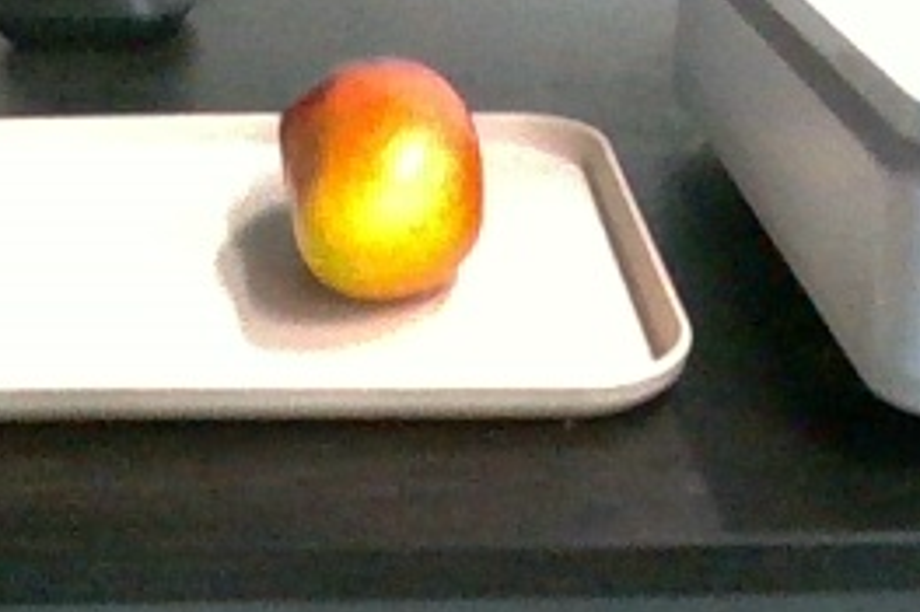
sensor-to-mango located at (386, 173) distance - 15 inches.
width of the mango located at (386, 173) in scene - 2 inches.
